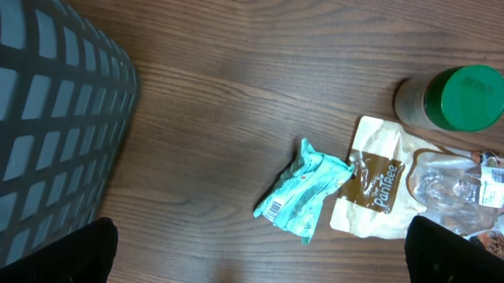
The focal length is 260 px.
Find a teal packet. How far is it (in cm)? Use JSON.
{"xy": [317, 174], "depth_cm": 30.8}
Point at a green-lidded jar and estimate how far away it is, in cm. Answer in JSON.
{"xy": [450, 101], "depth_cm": 24.8}
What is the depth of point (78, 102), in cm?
18.0
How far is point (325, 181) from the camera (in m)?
0.311
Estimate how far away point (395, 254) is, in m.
0.356
